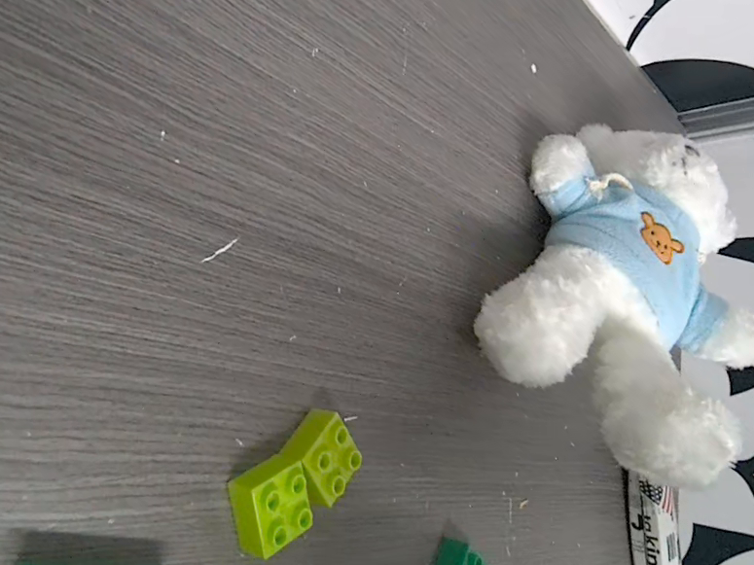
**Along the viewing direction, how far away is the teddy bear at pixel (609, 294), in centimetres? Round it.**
47 centimetres

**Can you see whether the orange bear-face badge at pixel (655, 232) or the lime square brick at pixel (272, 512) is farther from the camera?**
the orange bear-face badge

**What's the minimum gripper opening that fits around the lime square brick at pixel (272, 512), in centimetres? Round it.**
4 centimetres

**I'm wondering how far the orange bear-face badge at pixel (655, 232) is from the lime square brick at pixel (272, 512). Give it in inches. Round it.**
14 inches

